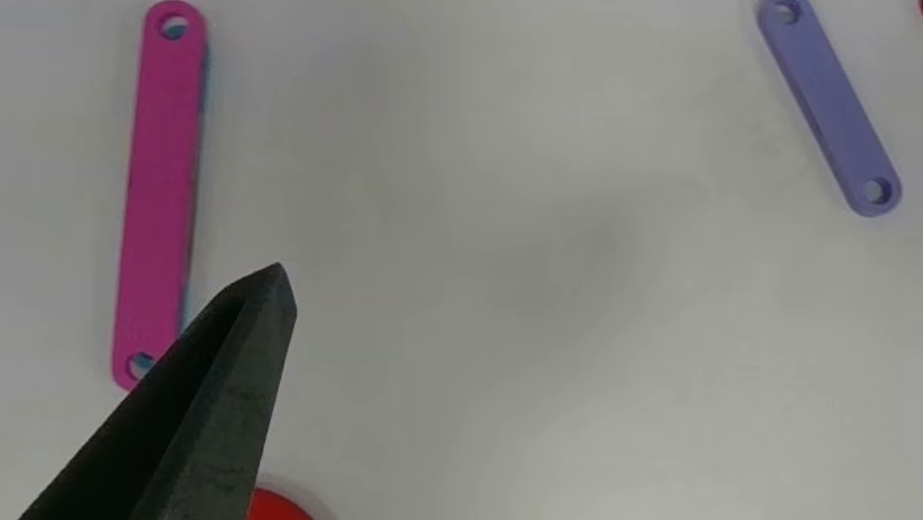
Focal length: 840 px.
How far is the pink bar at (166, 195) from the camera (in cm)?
27.6
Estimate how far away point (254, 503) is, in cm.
27.6
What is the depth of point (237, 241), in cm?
28.8
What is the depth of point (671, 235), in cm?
29.7
